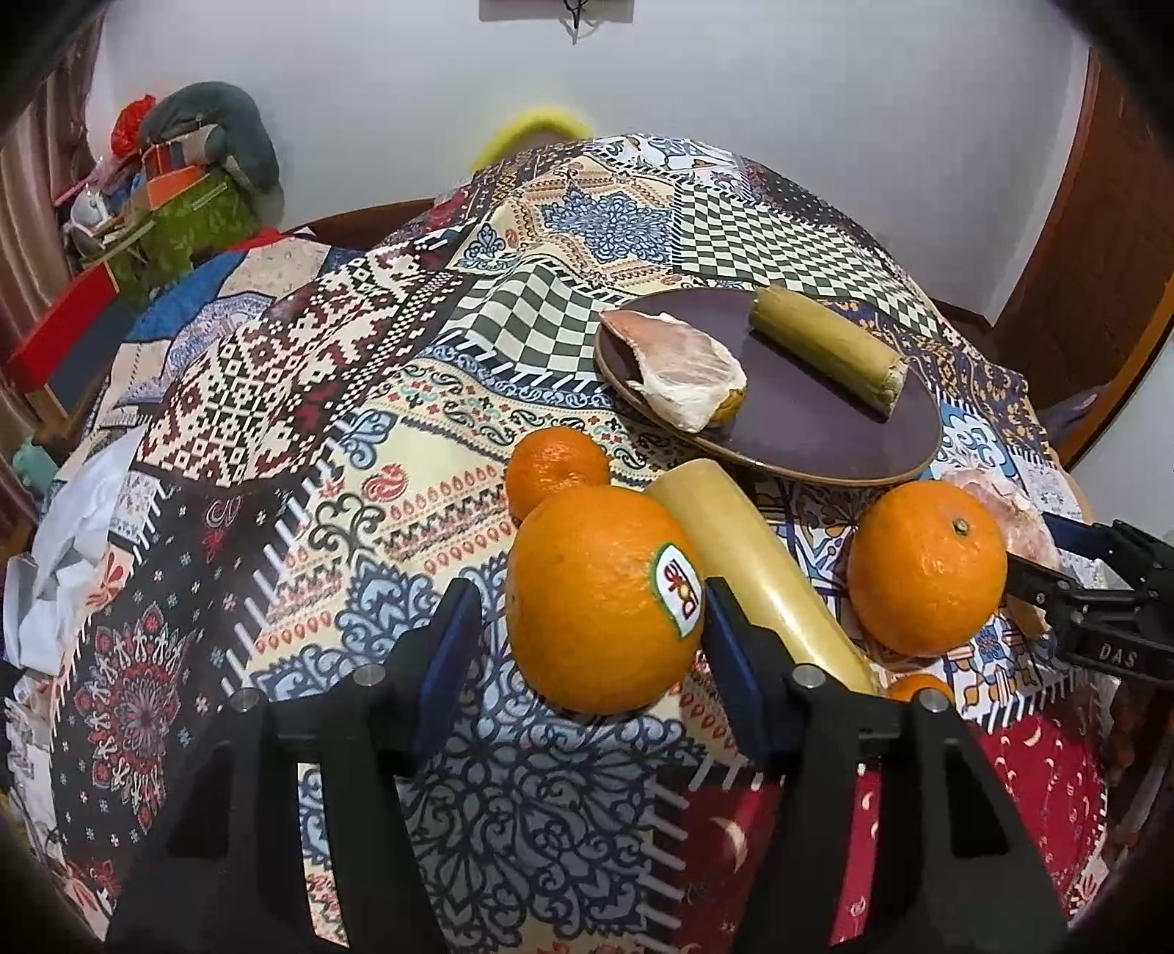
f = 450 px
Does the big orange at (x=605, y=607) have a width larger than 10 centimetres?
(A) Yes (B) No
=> B
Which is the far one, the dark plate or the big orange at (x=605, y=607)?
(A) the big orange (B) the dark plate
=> B
